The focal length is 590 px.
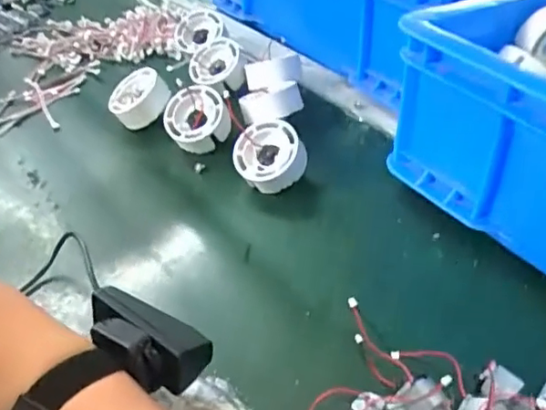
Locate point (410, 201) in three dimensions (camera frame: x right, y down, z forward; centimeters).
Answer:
(10.6, -0.3, 45.7)

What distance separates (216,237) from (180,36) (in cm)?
29.3

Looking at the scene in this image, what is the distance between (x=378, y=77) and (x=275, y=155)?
14.5cm

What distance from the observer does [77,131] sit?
1.880 ft

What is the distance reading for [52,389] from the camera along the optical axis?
0.922 feet

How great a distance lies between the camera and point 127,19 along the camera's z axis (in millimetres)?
721

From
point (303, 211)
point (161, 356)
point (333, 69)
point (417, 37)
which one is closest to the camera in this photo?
point (161, 356)

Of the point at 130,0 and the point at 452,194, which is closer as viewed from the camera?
the point at 452,194

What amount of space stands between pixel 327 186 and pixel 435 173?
0.292 feet

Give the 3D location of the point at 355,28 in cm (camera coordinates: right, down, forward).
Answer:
(8.0, -17.2, 59.3)

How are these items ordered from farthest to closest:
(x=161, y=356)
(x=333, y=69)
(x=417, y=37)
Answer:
(x=333, y=69) > (x=417, y=37) > (x=161, y=356)

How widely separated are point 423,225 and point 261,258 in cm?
12.5

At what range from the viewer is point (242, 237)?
45.4 cm

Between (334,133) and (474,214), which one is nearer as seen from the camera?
(474,214)

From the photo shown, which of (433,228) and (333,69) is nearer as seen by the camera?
(433,228)

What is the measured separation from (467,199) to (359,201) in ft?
0.284

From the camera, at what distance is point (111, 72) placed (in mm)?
644

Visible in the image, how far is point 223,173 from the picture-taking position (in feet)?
1.686

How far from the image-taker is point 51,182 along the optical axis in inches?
20.66

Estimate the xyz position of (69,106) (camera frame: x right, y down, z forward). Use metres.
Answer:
(-0.202, -0.098, 0.596)

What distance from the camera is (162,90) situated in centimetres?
58.0

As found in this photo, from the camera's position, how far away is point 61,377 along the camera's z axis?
29.0 cm

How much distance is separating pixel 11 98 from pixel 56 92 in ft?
0.149
